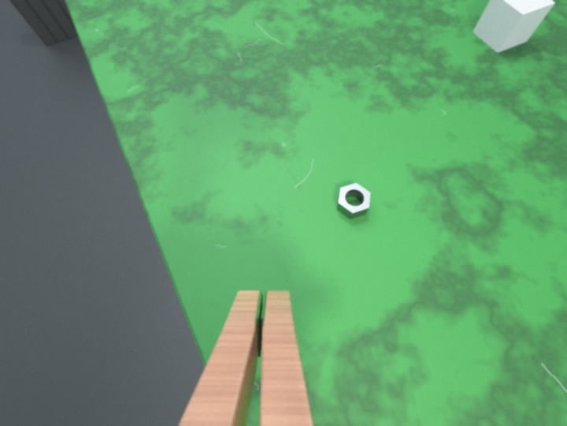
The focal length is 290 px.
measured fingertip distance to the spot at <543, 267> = 17.3cm
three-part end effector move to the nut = right 5.4cm, up 2.2cm, forward 9.0cm
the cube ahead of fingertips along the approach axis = 18.2cm
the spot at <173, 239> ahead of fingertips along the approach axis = 7.3cm
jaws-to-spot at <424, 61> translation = right 12.8cm, up 11.2cm, forward 18.9cm
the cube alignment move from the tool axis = right 19.0cm, up 14.0cm
